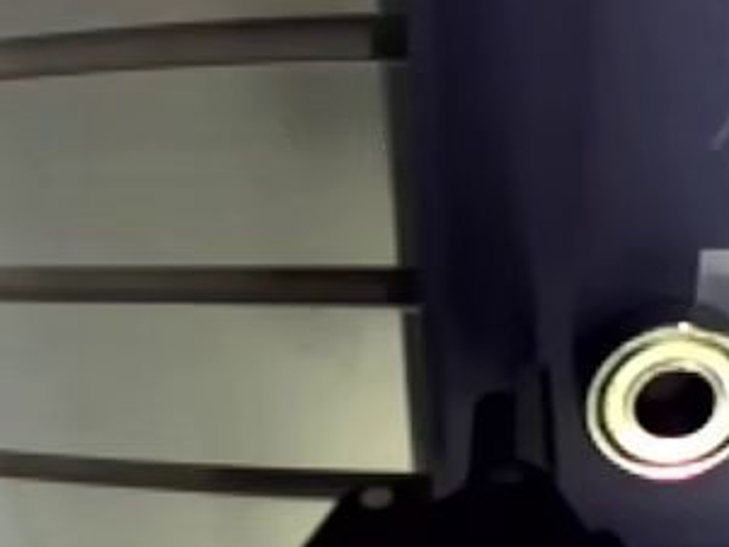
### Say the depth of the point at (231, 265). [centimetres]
Somewhere near 18.8 centimetres.

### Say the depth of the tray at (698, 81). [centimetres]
Somewhere near 15.2 centimetres.

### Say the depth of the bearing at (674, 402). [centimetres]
Somewhere near 17.1 centimetres.

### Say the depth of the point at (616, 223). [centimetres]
Somewhere near 16.5 centimetres.

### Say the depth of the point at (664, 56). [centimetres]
Somewhere near 15.1 centimetres.

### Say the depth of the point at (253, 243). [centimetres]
Somewhere near 18.5 centimetres.

